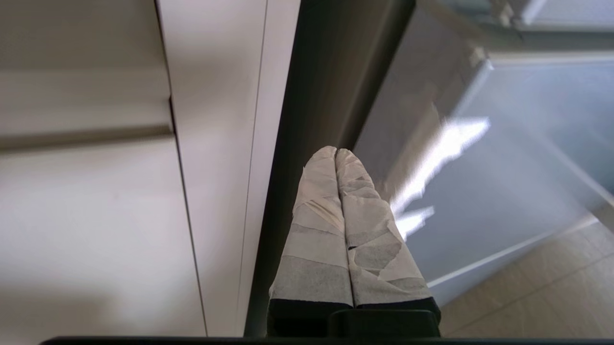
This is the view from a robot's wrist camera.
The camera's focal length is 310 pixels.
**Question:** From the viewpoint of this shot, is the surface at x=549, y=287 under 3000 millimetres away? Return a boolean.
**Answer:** true

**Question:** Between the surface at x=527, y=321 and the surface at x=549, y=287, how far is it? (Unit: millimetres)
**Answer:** 252

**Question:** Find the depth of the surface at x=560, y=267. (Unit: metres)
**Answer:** 1.516

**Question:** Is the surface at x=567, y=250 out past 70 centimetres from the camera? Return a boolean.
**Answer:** true

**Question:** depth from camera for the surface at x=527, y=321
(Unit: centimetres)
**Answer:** 129.7

